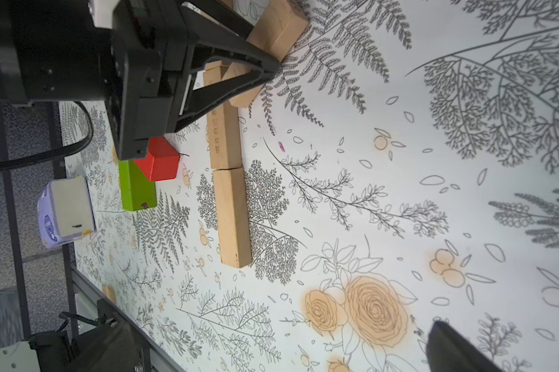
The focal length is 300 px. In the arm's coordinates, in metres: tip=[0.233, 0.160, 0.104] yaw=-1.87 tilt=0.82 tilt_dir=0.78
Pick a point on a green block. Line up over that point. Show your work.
Green block: pixel (135, 189)
Going straight down, the gripper lands at: (399, 251)
Gap right in the image ≈ -0.291 m
Gap up in the image ≈ -0.003 m
Image right, in the arm's axes = (cos(yaw), sin(yaw)) = (cos(-1.87), sin(-1.87)) = (-0.295, -0.956)
Image up, in the arm's axes = (-sin(yaw), cos(yaw)) = (0.956, -0.295)
Move = gap right × image right + gap up × image up = -0.291 × (-0.295, -0.956) + (-0.003) × (0.956, -0.295) = (0.083, 0.279) m
Goal = tip + move = (0.233, 0.160) + (0.083, 0.279) = (0.316, 0.439) m
Length of the move = √(0.083² + 0.279²) = 0.291 m
Lined up to begin with (within 0.02 m)? 0.291 ≥ 0.02, so no
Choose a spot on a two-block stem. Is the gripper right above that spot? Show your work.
Two-block stem: pixel (233, 217)
Going straight down, the gripper lands at: (399, 251)
Gap right in the image ≈ -0.126 m
Gap up in the image ≈ -0.004 m
Image right, in the arm's axes = (cos(yaw), sin(yaw)) = (cos(-1.87), sin(-1.87)) = (-0.295, -0.956)
Image up, in the arm's axes = (-sin(yaw), cos(yaw)) = (0.956, -0.295)
Move = gap right × image right + gap up × image up = -0.126 × (-0.295, -0.956) + (-0.004) × (0.956, -0.295) = (0.033, 0.122) m
Goal = tip + move = (0.233, 0.160) + (0.033, 0.122) = (0.266, 0.282) m
Length of the move = √(0.033² + 0.122²) = 0.126 m
Lined up (within 0.02 m)? 0.126 ≥ 0.02, so no
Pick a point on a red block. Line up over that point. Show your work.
Red block: pixel (162, 158)
Going straight down, the gripper lands at: (399, 251)
Gap right in the image ≈ -0.231 m
Gap up in the image ≈ 0.033 m
Image right, in the arm's axes = (cos(yaw), sin(yaw)) = (cos(-1.87), sin(-1.87)) = (-0.295, -0.956)
Image up, in the arm's axes = (-sin(yaw), cos(yaw)) = (0.956, -0.295)
Move = gap right × image right + gap up × image up = -0.231 × (-0.295, -0.956) + 0.033 × (0.956, -0.295) = (0.100, 0.211) m
Goal = tip + move = (0.233, 0.160) + (0.100, 0.211) = (0.333, 0.371) m
Length of the move = √(0.100² + 0.211²) = 0.233 m
Lined up to begin with (within 0.02 m)? 0.233 ≥ 0.02, so no
